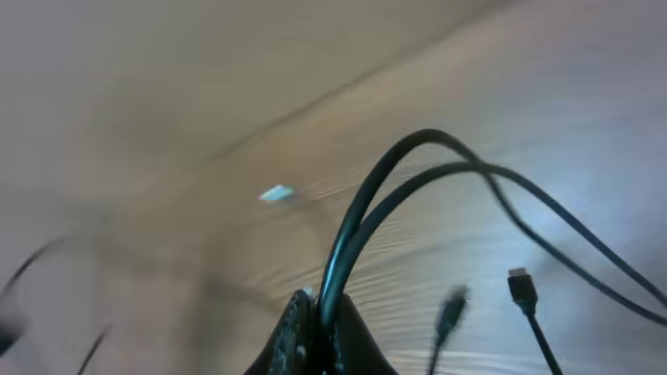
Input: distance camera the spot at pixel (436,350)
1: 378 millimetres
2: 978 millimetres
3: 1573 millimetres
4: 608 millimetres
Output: 1
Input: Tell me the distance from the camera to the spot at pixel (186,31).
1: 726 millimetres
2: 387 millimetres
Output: 2
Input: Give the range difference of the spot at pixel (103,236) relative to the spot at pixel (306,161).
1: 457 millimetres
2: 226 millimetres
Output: 1
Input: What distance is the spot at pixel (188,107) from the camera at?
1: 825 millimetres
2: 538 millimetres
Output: 2
